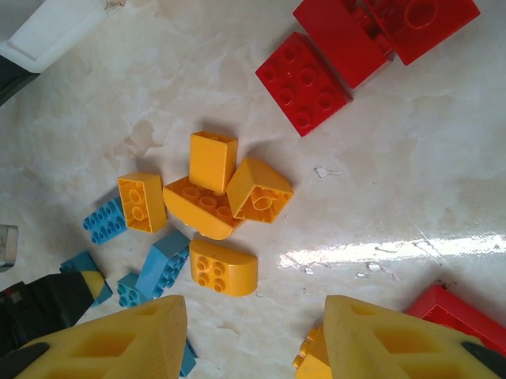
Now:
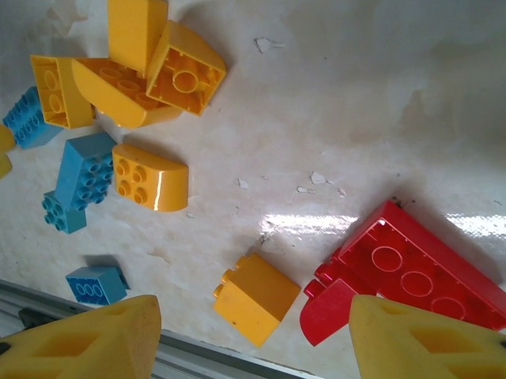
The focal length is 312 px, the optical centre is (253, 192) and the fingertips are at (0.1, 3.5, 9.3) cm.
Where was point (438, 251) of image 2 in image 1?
[481, 322]
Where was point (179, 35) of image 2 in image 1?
[258, 172]
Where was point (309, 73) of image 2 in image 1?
[361, 192]
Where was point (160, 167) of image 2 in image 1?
[236, 262]
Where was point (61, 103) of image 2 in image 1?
[144, 214]
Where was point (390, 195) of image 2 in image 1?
[435, 279]
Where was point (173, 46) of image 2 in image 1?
[258, 184]
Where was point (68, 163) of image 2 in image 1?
[152, 261]
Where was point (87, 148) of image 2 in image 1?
[169, 248]
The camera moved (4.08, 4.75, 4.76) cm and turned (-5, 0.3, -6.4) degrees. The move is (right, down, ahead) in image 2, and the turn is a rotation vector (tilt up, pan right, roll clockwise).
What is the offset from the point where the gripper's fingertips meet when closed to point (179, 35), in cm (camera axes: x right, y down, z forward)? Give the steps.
Same point in image 1: (258, 172)
Lens distortion: small
Without the rotation = (258, 172) rotated by (5, -0.3, 6.4) degrees = (260, 145)
Shift in y = 145 - 35 = 110 px
Pixels from centre = 145 - 192 = -47 px
Depth = (focal length × move down - pixels from centre × move ahead) / shift = (312 × 4.75 - (-47) × 4.76) / 110 = (1482 - (-223.72)) / 110 = 1705.72 / 110 = 15.5 cm
Right of the camera = (x - centre x) × depth / focal length = (179 - 253) × 15.5 / 312 = -3.7 cm
Down from the camera = (y - centre y) × depth / focal length = (35 - 192) × 15.5 / 312 = -7.8 cm
Offset = (right, down, depth) - fingertips = (-3.7, -7.8, 15.5) - (0.1, 3.5, 9.3) = (-3.8, -11.3, 6.2) cm
Would the fingertips close on that exact spot? no
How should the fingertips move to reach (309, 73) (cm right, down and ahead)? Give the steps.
Same point in image 1: (361, 192)
Lens distortion: small
Without the rotation = (361, 192) rotated by (5, -0.3, 6.4) degrees = (360, 177)
Shift in y = 177 - 73 = 104 px
Pixels from centre = 177 - 192 = -15 px
Depth = (focal length × move down - pixels from centre × move ahead) / shift = (312 × 4.75 - (-15) × 4.76) / 104 = (1482 - (-71.4)) / 104 = 1553.4 / 104 = 14.9 cm
Right of the camera = (x - centre x) × depth / focal length = (309 - 253) × 14.9 / 312 = 2.7 cm
Down from the camera = (y - centre y) × depth / focal length = (73 - 192) × 14.9 / 312 = -5.7 cm
Offset = (right, down, depth) - fingertips = (2.7, -5.7, 14.9) - (0.1, 3.5, 9.3) = (2.6, -9.2, 5.6) cm
Would the fingertips close on that exact spot? no
